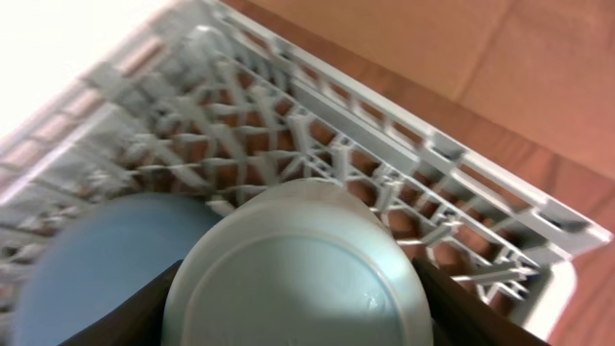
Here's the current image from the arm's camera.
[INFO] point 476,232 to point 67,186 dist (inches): 18.5
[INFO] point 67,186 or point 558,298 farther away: point 67,186
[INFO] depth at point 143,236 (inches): 9.9
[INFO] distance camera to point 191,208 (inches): 10.9
